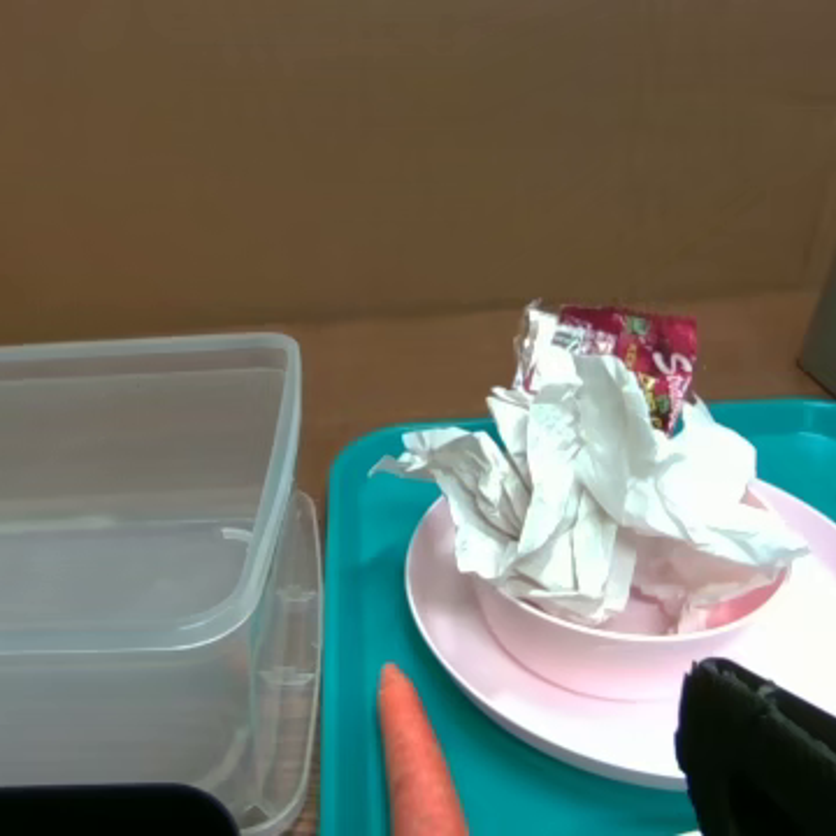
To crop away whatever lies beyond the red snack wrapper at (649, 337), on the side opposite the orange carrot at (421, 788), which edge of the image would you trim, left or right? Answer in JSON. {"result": "right"}
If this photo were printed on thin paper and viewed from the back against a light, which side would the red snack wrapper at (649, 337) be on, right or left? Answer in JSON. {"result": "left"}
